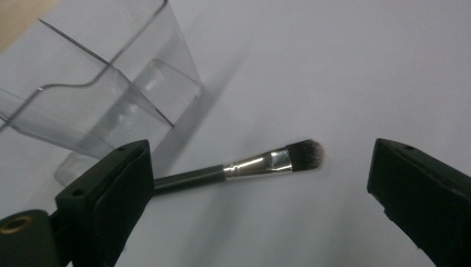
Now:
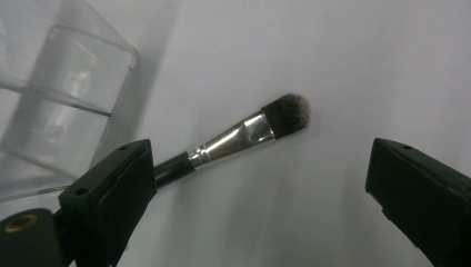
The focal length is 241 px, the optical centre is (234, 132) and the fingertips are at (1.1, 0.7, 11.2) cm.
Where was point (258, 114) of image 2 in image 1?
[283, 149]
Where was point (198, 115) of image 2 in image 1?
[237, 139]
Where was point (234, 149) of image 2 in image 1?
[259, 171]
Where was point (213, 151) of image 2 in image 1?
[243, 169]
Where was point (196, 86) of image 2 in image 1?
[240, 119]
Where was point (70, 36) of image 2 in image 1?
[162, 67]
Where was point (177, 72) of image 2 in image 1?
[228, 106]
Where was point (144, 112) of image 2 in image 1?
[198, 130]
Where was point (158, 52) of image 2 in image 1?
[218, 90]
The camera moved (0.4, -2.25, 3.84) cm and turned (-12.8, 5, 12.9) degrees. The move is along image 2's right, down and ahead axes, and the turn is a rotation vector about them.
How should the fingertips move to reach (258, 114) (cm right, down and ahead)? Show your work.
In image 1: (283, 149)
Lens distortion: small
Without the rotation = (283, 149) rotated by (12.8, -5, -12.9) degrees = (259, 86)
Disparity in y = 86 - 114 = -28 px
Pixels from centre = 86 - 132 = -46 px
Depth = (focal length · move down - pixels from centre · move ahead) / disparity = (241 · (-2.25) - (-46) · 3.84) / (-28) = (-542.25 - (-176.64)) / (-28) = -365.61 / (-28) = 13.1 cm
Right of the camera = (x - centre x) · depth / focal length = (258 - 234) · 13.1 / 241 = 1.3 cm
Down from the camera = (y - centre y) · depth / focal length = (114 - 132) · 13.1 / 241 = -1.0 cm
From the fingertips = (right, down, depth) - fingertips = (1.3, -1.0, 13.1) - (1.1, 0.7, 11.2) = (0.2, -1.7, 1.9) cm
Between the fingers? no
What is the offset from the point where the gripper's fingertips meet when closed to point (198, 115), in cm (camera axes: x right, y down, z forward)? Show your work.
In image 1: (237, 139)
Lens distortion: small
Without the rotation = (237, 139) rotated by (12.8, -5, -12.9) degrees = (211, 86)
Disparity in y = 86 - 115 = -29 px
Pixels from centre = 86 - 132 = -46 px
Depth = (focal length · move down - pixels from centre · move ahead) / disparity = (241 · (-2.25) - (-46) · 3.84) / (-29) = (-542.25 - (-176.64)) / (-29) = -365.61 / (-29) = 12.6 cm
Right of the camera = (x - centre x) · depth / focal length = (198 - 234) · 12.6 / 241 = -1.9 cm
Down from the camera = (y - centre y) · depth / focal length = (115 - 132) · 12.6 / 241 = -0.9 cm
From the fingertips = (right, down, depth) - fingertips = (-1.9, -0.9, 12.6) - (1.1, 0.7, 11.2) = (-3.0, -1.6, 1.4) cm
Between the fingers? no
